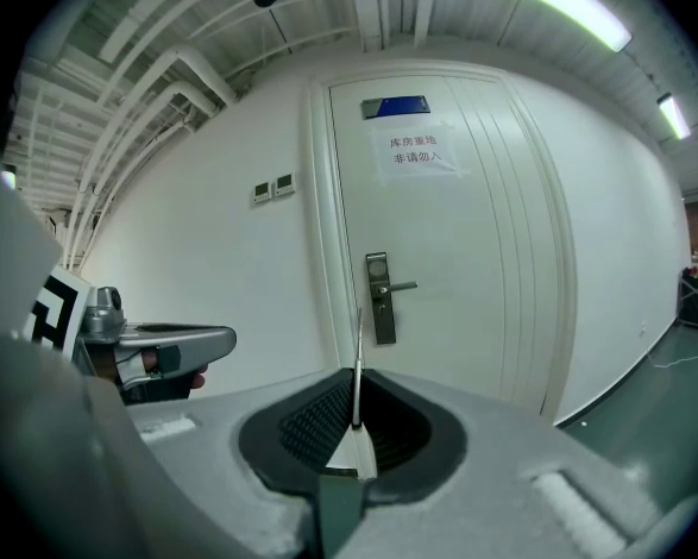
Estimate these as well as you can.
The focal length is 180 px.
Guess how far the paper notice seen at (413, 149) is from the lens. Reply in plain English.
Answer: Close to 22 inches.
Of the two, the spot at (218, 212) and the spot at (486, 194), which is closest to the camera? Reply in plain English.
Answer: That would be the spot at (486, 194).
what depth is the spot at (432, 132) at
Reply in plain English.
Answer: Approximately 22 inches.
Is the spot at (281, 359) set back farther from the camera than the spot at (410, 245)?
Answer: yes
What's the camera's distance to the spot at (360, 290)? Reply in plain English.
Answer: That's 25 inches.
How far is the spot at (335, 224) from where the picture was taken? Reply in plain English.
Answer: The depth is 25 inches.
